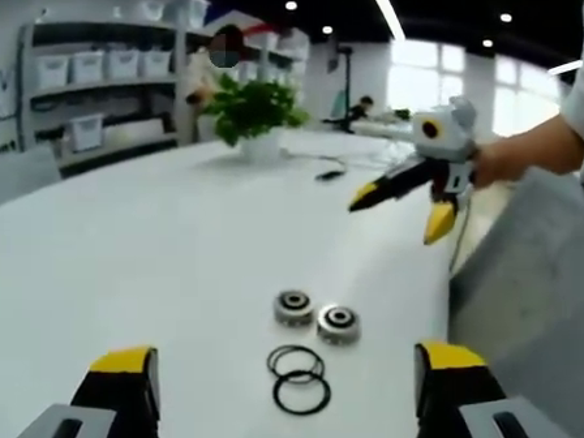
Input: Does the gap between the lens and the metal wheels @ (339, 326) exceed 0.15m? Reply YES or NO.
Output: YES
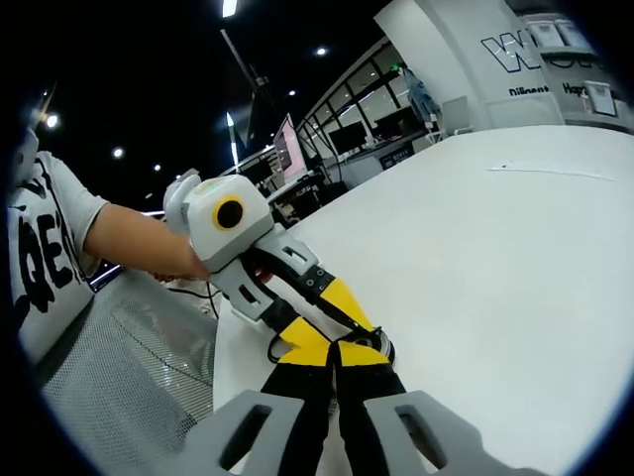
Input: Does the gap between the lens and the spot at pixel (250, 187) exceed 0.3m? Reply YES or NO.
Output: NO
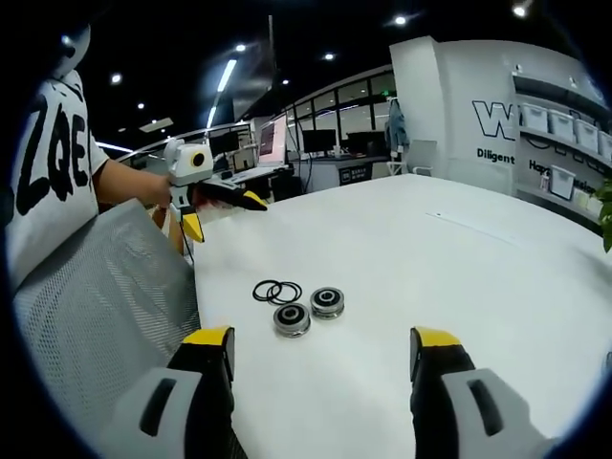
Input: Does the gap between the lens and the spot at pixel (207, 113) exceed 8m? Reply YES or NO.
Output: NO
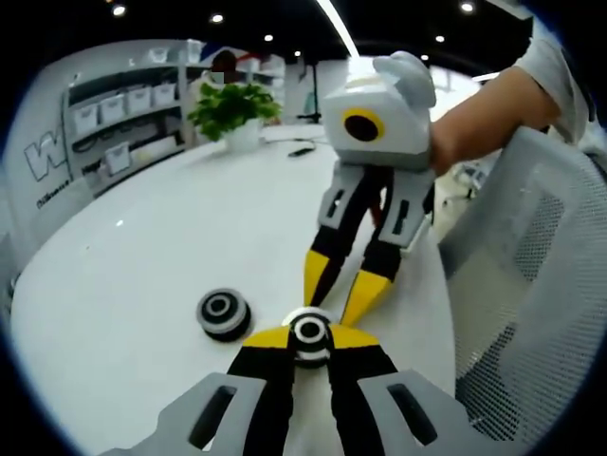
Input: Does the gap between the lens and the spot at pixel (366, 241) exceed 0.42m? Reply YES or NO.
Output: NO
